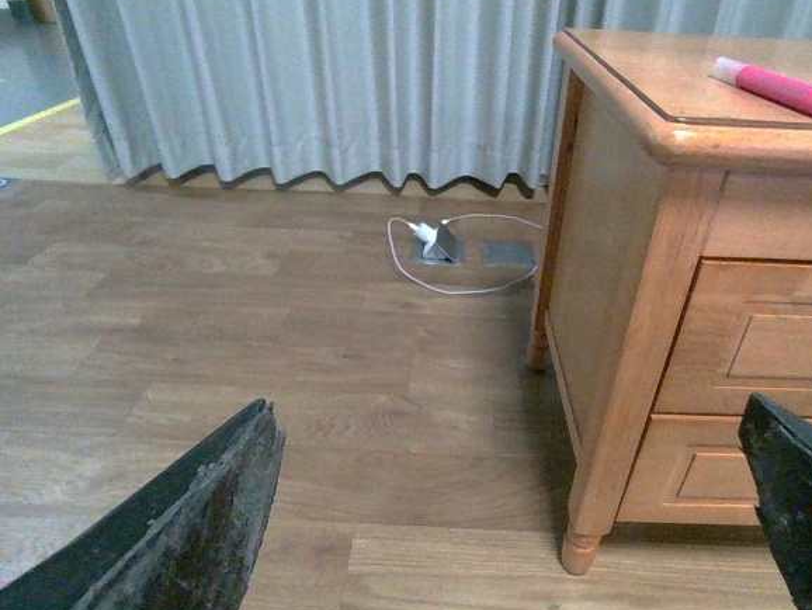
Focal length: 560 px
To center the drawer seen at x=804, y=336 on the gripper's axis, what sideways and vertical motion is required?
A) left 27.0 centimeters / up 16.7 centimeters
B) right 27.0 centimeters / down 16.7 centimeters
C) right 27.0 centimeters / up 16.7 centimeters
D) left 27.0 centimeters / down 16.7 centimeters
B
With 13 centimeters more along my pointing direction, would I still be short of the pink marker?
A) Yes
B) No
A
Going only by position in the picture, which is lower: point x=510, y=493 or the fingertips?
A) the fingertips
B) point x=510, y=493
B
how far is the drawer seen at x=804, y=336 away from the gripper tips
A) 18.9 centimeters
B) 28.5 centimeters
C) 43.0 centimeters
C
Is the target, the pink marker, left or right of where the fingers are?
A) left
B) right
B
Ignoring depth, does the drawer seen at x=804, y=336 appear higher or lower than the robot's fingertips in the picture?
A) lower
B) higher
B
